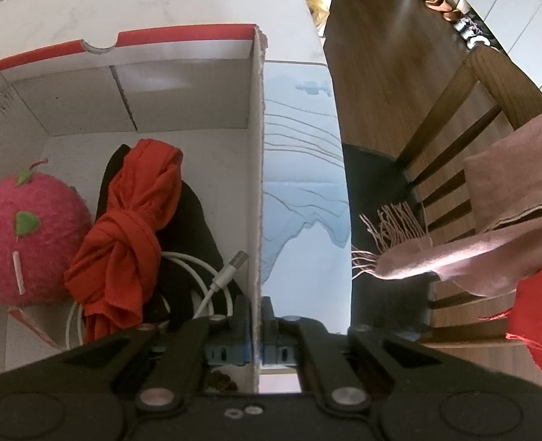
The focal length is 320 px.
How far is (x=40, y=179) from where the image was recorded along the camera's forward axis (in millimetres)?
170

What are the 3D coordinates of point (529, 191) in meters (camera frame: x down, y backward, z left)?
(-0.040, -0.325, -0.341)

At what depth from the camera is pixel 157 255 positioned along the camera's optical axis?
6.59 inches

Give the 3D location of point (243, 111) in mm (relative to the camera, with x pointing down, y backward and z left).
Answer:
(-86, -246, 21)

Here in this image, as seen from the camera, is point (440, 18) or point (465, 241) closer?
point (465, 241)

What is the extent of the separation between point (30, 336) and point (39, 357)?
0.059ft

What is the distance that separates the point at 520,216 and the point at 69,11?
27.27 inches

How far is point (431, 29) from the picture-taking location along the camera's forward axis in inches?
63.81

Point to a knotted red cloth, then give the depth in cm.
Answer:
[126,235], 15.6 cm

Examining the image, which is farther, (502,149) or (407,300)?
(407,300)

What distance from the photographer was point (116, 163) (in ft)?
0.726

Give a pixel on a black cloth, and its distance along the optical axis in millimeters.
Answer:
[192, 230], 216 millimeters

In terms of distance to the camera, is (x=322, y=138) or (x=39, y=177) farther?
(x=322, y=138)

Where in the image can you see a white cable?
(218,278)

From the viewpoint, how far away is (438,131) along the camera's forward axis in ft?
1.786

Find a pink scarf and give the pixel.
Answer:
(523,213)

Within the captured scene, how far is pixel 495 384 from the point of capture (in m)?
0.051

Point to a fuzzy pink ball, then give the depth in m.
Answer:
[26,239], 0.144 m

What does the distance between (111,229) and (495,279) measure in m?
0.458

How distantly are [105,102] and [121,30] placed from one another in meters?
0.176

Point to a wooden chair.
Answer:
[479,112]

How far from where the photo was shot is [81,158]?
0.807 feet

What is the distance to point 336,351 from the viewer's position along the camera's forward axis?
7.4 cm
